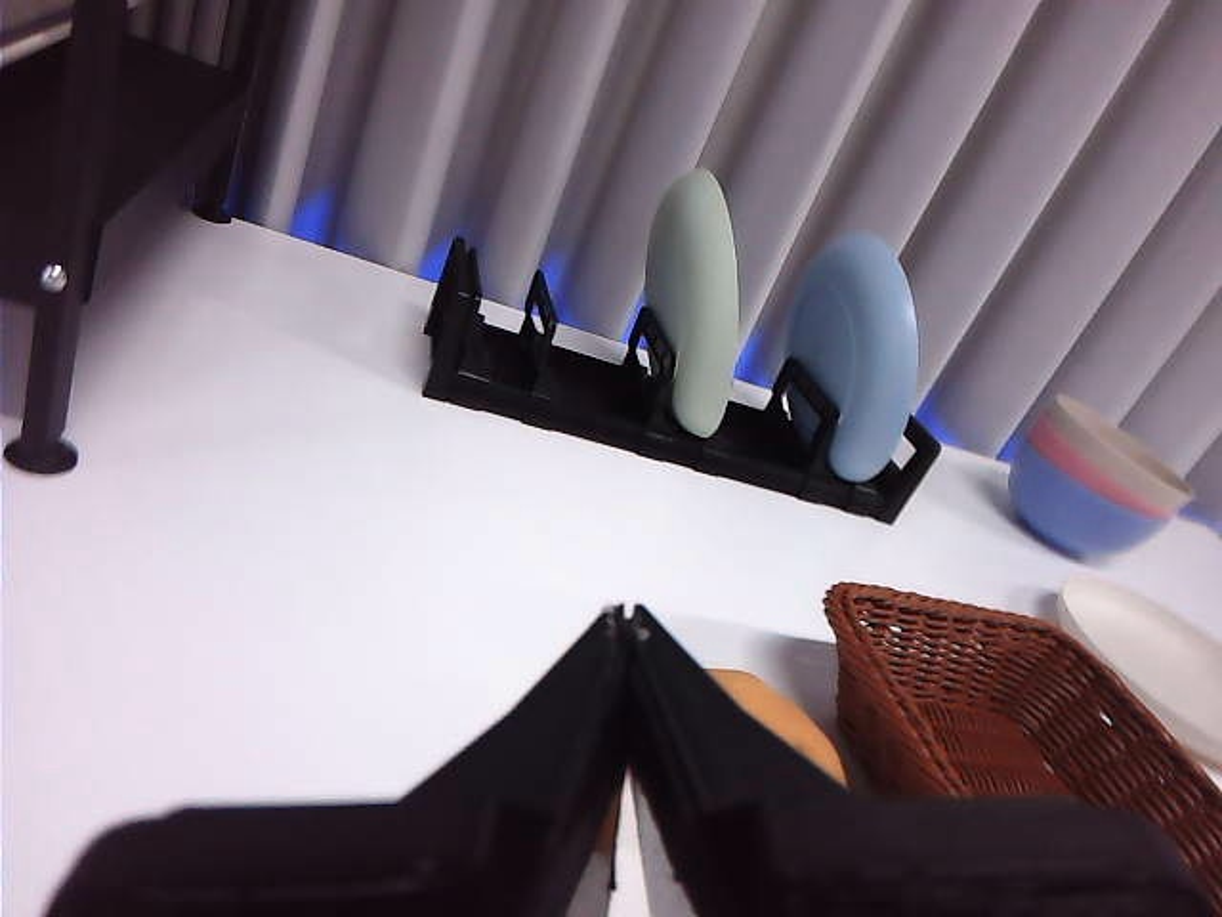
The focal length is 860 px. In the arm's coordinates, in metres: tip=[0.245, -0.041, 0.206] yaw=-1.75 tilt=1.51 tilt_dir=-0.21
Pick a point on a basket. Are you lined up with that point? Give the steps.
Basket: pixel (965, 698)
Spot straight below the gripper: below the image
Offset right in the image ≈ 0.279 m
Offset up in the image ≈ 0.285 m
Image right, in the arm's axes = (cos(yaw), sin(yaw)) = (cos(-1.75), sin(-1.75)) = (-0.178, -0.984)
Image up, in the arm's axes = (-sin(yaw), cos(yaw)) = (0.984, -0.178)
Move = offset right · image right + offset up · image up = 0.279 · (-0.178, -0.984) + 0.285 · (0.984, -0.178) = (0.231, -0.325) m
Goal = tip + move = (0.245, -0.041) + (0.231, -0.325) = (0.476, -0.366) m
Length of the move = √(0.231² + (-0.325)²) = 0.399 m
Lined up (within 0.02 m)? 0.399 ≥ 0.02, so no
